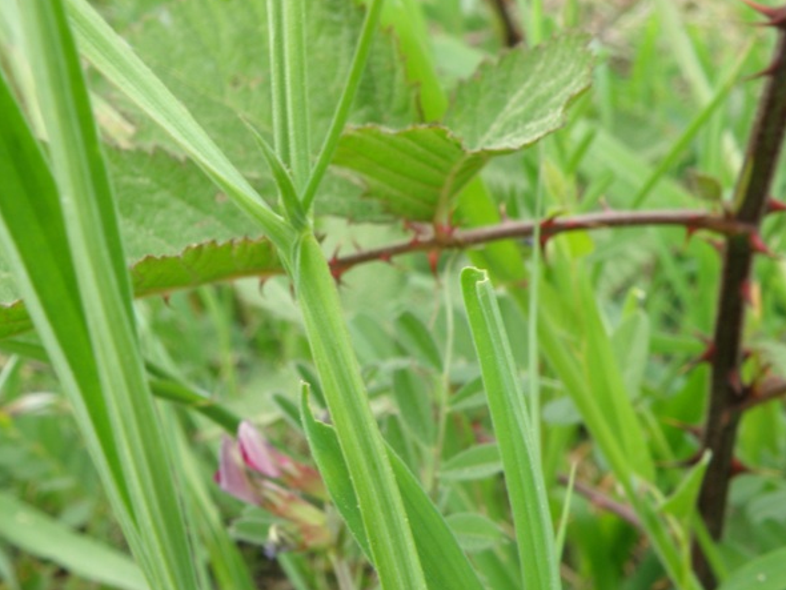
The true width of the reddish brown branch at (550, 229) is 3 millimeters.
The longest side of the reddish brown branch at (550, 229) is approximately 61 millimeters.
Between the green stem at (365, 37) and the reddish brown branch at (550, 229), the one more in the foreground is the green stem.
